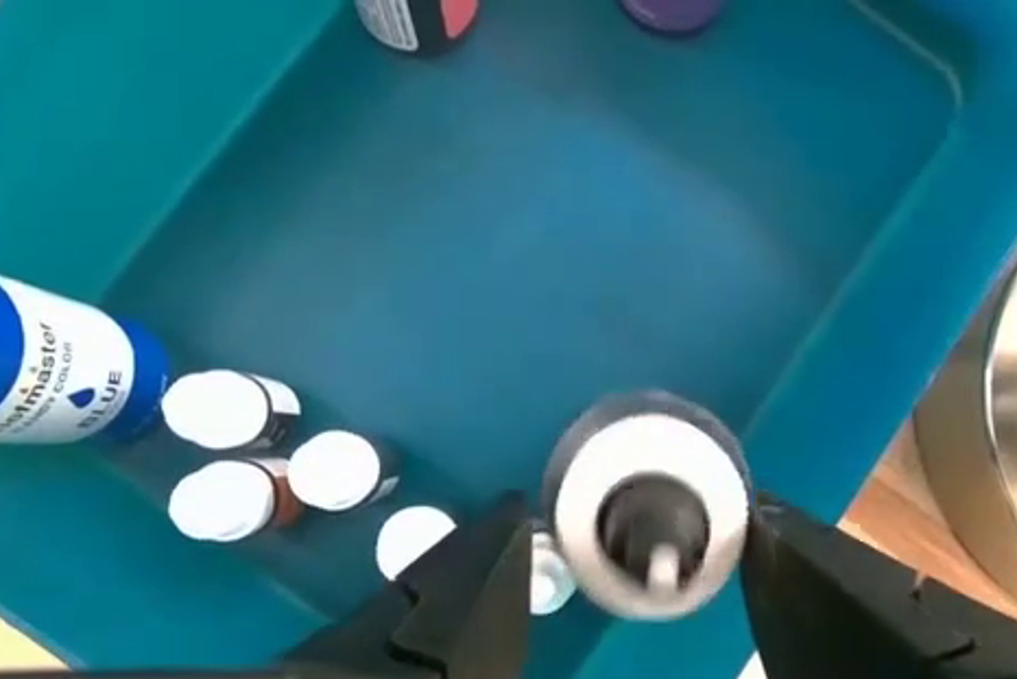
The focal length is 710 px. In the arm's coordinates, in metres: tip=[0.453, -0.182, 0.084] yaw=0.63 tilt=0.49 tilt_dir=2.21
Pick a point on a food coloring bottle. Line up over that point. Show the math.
Food coloring bottle: pixel (644, 518)
Where the gripper would land: (641, 517)
Error right in the picture ≈ -0.001 m
Error up in the picture ≈ 0.001 m
Picture right, in the arm's axes = (cos(yaw), sin(yaw)) = (cos(0.63), sin(0.63)) = (0.808, 0.589)
Picture up, in the arm's axes = (-sin(yaw), cos(yaw)) = (-0.589, 0.808)
Move = error right × picture right + error up × picture up = -0.001 × (0.808, 0.589) + 0.001 × (-0.589, 0.808) = (-0.001, 0.000) m
New position = tip + move = (0.453, -0.182) + (-0.001, 0.000) = (0.452, -0.182) m
Length of the move = √((-0.001)² + 0.000²) = 0.001 m
Lined up before the move (within 0.02 m)? 0.001 < 0.02, so yes
